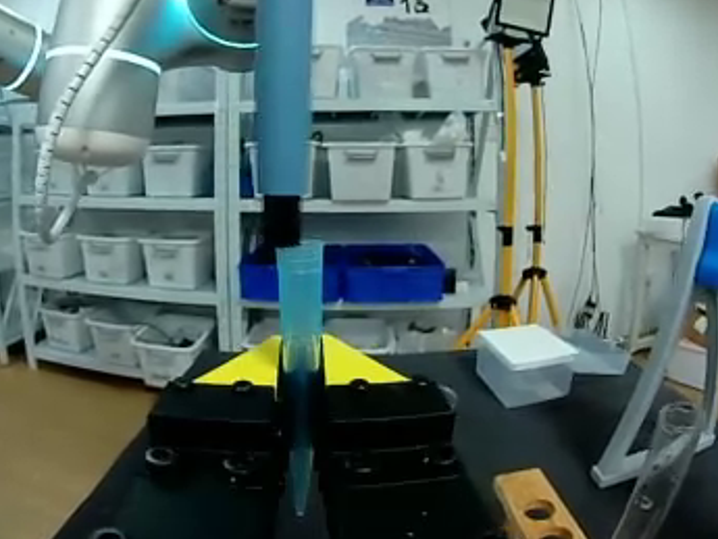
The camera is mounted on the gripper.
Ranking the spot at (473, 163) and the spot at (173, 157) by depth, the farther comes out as the spot at (473, 163).
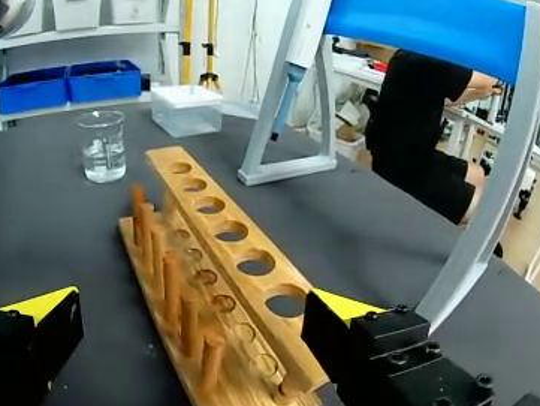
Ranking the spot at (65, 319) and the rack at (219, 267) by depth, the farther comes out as the rack at (219, 267).
